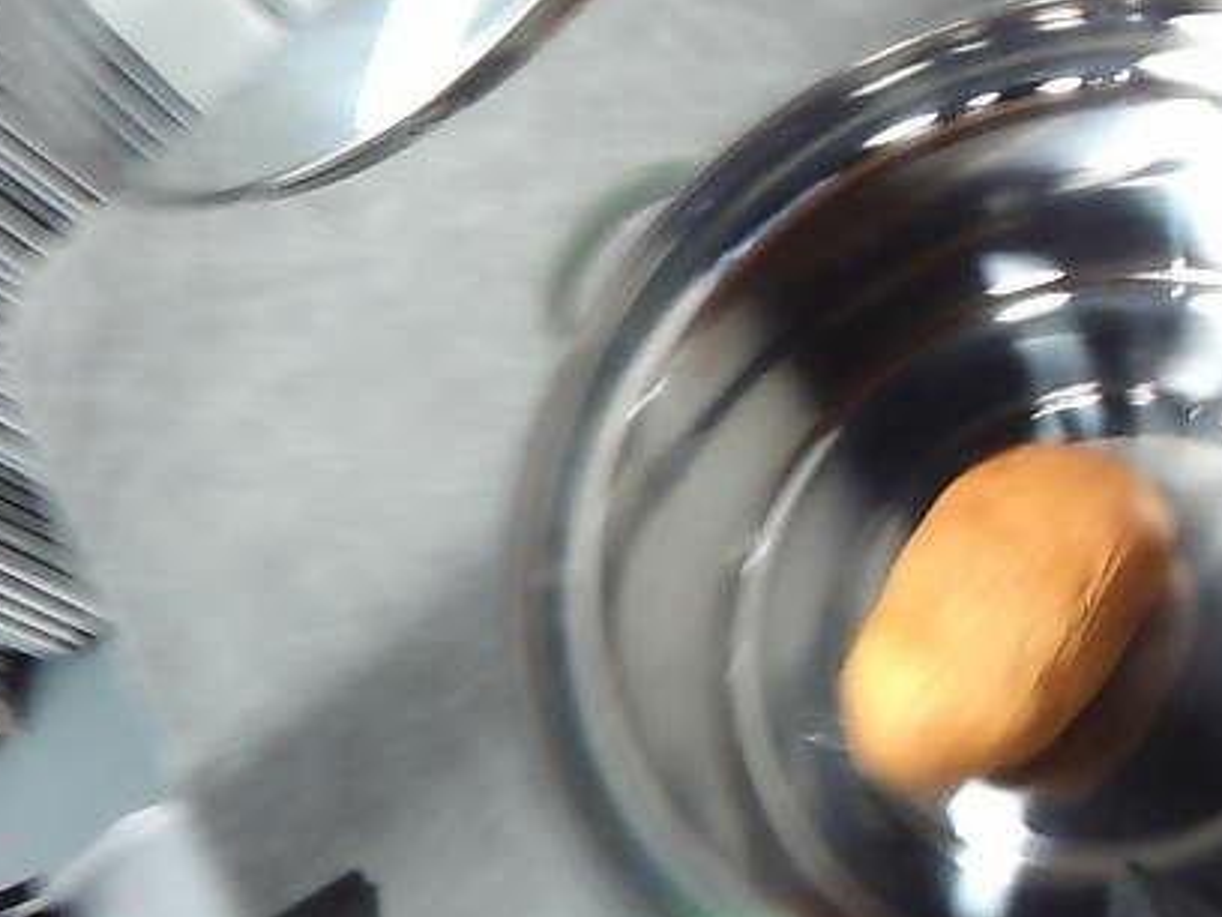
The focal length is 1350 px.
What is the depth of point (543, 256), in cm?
54.4
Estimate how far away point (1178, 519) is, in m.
0.366
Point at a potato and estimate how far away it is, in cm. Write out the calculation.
Position in the image: (1013, 600)
Edges: (897, 785), (1106, 453)
Apparent size = √((1106 − 897)² + (785 − 453)²) = 392 px
Physical size ≈ 9.0 cm
Depth = focal length × physical size ÷ apparent size = 1350 × 9.0 ÷ 392 = 31.0 cm
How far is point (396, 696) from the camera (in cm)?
49.2
